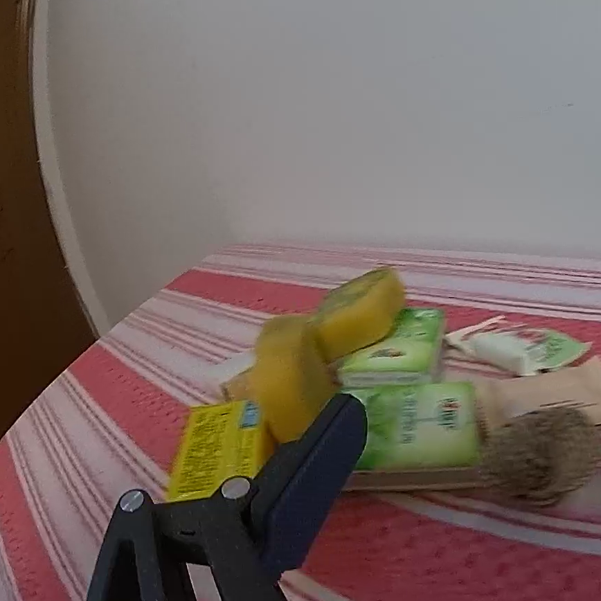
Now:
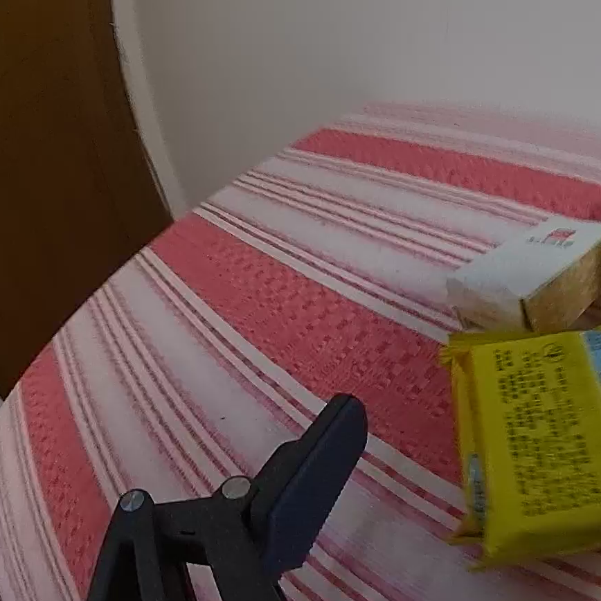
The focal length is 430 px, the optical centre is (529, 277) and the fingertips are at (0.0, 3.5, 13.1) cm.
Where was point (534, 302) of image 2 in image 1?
[231, 385]
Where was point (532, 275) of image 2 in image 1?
[236, 369]
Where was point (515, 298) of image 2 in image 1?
[220, 384]
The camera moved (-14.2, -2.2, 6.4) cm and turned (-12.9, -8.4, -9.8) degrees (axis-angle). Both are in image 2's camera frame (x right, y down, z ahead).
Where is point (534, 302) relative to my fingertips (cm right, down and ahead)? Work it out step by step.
Same point in image 1: (231, 385)
Lens distortion: too large to triangulate
Estimated depth ≈ 15.9 cm
Right of the camera = (x − centre x) × depth / focal length = (534 − 529) × 15.9 / 430 = 0.2 cm
Down from the camera = (y − centre y) × depth / focal length = (302 − 277) × 15.9 / 430 = 0.9 cm
From the fingertips = (right, down, depth) − fingertips = (0.2, 0.9, 15.9) − (0.0, 3.5, 13.1) = (0.2, -2.6, 2.8) cm
If I closed now, would that point be between the fingertips? no
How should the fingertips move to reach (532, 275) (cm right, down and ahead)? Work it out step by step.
Same point in image 1: (236, 369)
Lens distortion: too large to triangulate
Estimated depth ≈ 16.7 cm
Right of the camera = (x − centre x) × depth / focal length = (532 − 529) × 16.7 / 430 = 0.1 cm
Down from the camera = (y − centre y) × depth / focal length = (275 − 277) × 16.7 / 430 = -0.1 cm
From the fingertips = (right, down, depth) − fingertips = (0.1, -0.1, 16.7) − (0.0, 3.5, 13.1) = (0.1, -3.6, 3.6) cm
If I closed now, would that point be between the fingertips? no
